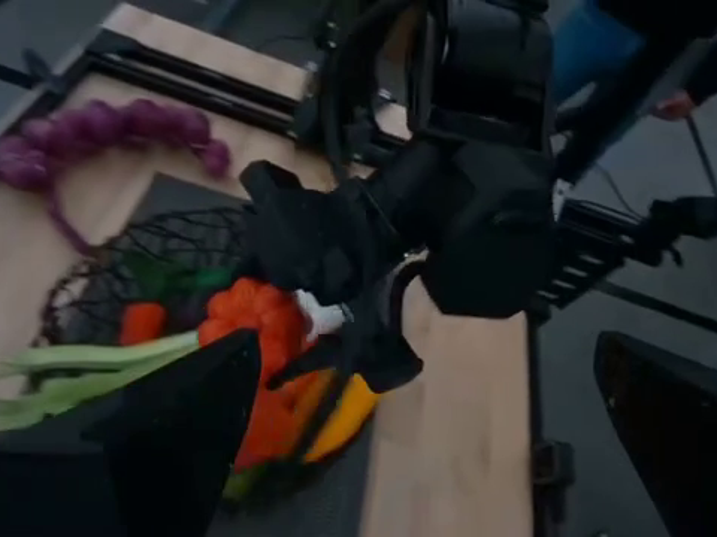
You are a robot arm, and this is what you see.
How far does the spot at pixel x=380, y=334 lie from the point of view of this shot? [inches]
About 11.3 inches.
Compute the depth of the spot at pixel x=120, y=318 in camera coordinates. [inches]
Roughly 20.8 inches.
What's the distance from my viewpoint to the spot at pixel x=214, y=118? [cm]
Close to 76.7 centimeters.
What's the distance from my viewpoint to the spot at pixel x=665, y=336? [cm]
Somewhere near 199.0 centimeters.
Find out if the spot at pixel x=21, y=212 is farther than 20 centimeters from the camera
yes
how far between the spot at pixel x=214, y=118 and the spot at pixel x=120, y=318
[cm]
roughly 37.4 centimeters
